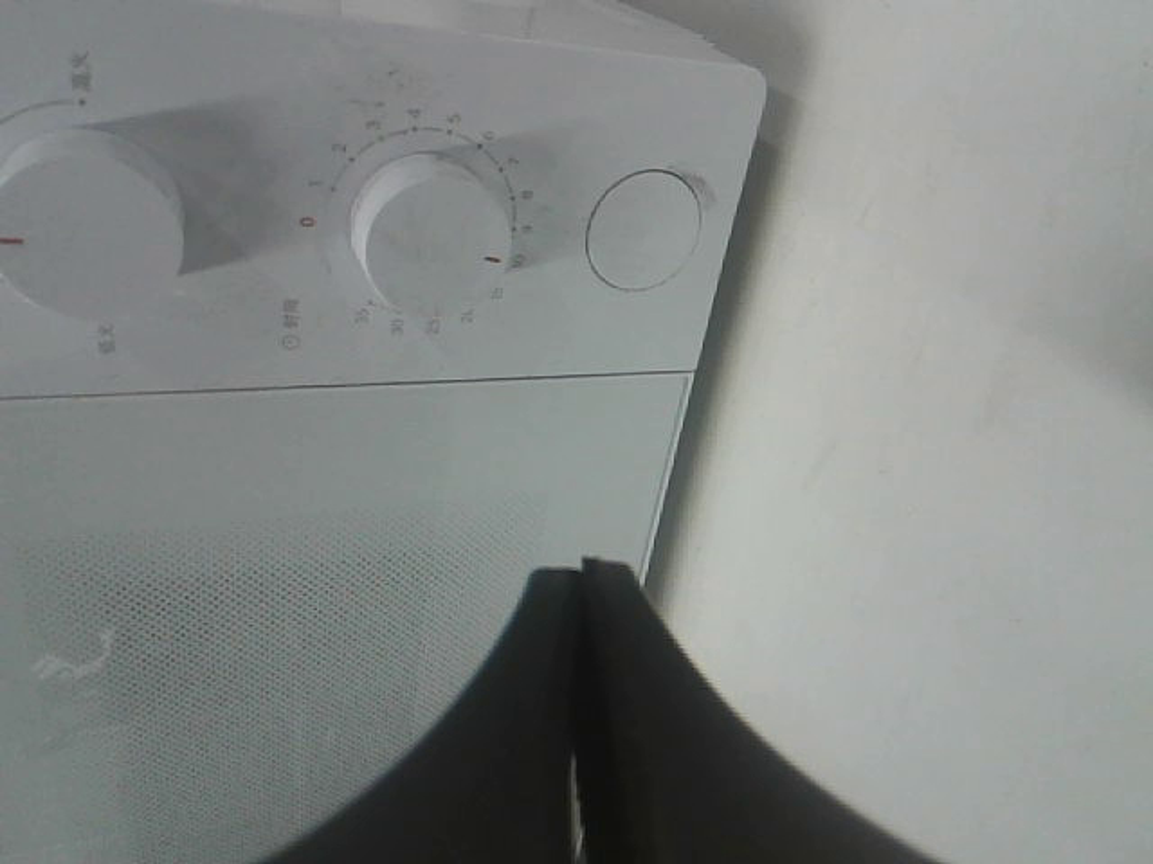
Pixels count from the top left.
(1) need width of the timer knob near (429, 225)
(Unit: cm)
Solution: ~3.9 cm.
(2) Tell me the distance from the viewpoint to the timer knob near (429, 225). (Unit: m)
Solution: ~0.213 m.
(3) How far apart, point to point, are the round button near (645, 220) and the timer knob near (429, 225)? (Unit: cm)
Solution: ~6.8 cm.
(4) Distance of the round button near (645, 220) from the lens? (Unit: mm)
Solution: ~253 mm.
